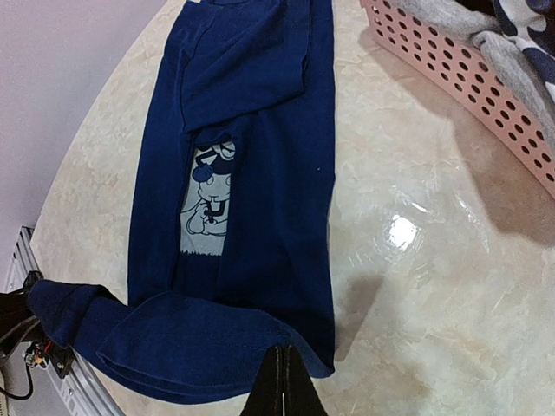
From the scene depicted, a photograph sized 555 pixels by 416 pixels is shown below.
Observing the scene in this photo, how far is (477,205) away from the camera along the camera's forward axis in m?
0.20

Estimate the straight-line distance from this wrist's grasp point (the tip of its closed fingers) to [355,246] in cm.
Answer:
15.0

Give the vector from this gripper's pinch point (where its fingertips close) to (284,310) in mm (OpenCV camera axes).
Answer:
(3, 31, 136)

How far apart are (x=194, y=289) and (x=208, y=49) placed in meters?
0.27

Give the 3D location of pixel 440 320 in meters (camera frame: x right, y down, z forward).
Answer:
(0.124, 0.087, 0.193)

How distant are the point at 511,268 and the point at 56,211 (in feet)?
1.97

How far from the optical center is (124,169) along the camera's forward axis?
0.35m

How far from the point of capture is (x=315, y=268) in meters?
0.23

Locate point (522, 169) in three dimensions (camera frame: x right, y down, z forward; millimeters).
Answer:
(202, -31, 187)

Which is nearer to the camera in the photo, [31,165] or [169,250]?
[169,250]

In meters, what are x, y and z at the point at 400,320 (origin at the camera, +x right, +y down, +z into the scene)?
(0.094, 0.088, 0.205)

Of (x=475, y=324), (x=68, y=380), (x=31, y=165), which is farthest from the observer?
(x=31, y=165)

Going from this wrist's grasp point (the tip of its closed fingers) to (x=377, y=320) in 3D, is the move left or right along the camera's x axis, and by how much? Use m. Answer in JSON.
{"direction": "right", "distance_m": 0.076}

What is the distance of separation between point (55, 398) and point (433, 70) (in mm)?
700

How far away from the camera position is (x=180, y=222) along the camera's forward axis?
289 mm

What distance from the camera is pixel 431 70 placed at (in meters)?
0.21

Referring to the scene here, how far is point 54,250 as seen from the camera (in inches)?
15.22

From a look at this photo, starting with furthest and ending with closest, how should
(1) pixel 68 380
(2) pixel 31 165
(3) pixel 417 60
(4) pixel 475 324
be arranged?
(2) pixel 31 165
(1) pixel 68 380
(3) pixel 417 60
(4) pixel 475 324

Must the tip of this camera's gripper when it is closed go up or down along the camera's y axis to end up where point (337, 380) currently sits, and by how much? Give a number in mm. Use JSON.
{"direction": "down", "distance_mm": 90}

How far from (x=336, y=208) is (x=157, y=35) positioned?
393 millimetres

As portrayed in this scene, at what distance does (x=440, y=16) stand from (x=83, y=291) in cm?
30.6

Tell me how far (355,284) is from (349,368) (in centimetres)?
7.0

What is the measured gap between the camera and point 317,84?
0.861 feet

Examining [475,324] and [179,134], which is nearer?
[475,324]

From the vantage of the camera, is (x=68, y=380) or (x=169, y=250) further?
(x=68, y=380)

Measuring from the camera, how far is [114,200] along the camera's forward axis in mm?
342

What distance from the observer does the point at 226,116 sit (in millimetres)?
276
